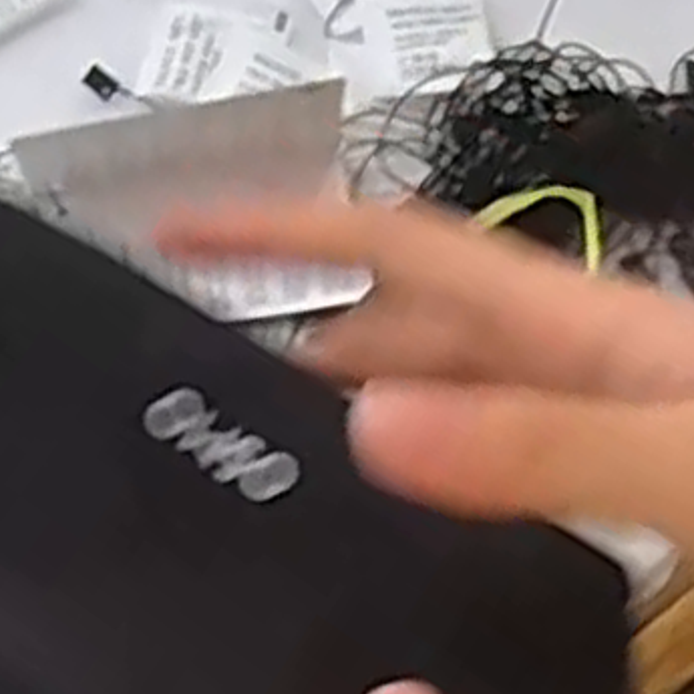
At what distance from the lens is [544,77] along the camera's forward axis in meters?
0.422

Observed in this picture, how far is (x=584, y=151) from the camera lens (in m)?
0.423

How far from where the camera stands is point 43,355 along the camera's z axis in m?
0.240

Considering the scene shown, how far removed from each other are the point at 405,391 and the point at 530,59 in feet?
0.760

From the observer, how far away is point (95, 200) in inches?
16.25

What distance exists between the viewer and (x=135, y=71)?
0.437 metres

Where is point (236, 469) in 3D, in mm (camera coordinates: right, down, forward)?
(-19, 20, 244)

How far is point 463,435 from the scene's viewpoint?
0.225 metres

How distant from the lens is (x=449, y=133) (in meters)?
0.422

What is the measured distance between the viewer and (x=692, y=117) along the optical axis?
0.432 m

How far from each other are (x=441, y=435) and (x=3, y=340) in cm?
7.3

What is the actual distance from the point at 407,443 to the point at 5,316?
0.071 meters

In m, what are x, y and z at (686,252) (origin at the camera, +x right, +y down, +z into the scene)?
(0.098, -0.027, 0.422)

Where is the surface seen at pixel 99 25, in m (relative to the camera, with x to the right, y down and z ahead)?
(-0.076, -0.099, 0.441)

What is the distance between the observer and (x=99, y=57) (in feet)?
1.430
